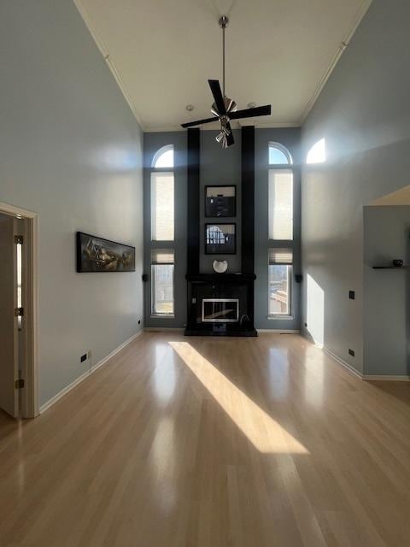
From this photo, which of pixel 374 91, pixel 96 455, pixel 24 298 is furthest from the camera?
pixel 374 91

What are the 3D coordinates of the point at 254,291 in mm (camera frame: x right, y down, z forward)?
(1242, 435, 5980)

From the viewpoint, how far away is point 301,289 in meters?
5.83

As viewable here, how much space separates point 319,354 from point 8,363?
457cm

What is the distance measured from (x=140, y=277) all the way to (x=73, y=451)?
4.16 m

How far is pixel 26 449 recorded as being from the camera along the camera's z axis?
6.57 feet

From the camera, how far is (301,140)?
5.86 meters

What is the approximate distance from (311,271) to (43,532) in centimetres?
526

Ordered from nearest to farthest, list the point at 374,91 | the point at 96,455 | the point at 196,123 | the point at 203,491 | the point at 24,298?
the point at 203,491 < the point at 96,455 < the point at 24,298 < the point at 374,91 < the point at 196,123

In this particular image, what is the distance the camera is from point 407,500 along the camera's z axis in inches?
61.8

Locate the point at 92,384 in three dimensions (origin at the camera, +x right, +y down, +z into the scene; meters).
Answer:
(-1.49, 1.47, 3.20)

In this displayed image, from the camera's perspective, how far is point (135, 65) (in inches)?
167

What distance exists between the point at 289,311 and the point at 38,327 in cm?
519

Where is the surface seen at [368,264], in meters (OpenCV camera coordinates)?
(2.27, -0.12, 3.34)

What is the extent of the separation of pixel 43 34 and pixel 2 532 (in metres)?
4.22

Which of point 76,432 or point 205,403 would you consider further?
point 205,403

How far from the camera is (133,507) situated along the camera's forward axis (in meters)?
1.50

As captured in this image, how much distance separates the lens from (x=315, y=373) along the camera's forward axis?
11.6 feet

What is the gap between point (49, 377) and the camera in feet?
8.77

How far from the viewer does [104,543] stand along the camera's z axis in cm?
131

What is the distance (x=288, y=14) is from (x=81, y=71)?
9.90ft

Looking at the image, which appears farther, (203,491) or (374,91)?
(374,91)

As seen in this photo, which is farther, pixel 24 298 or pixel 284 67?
pixel 284 67
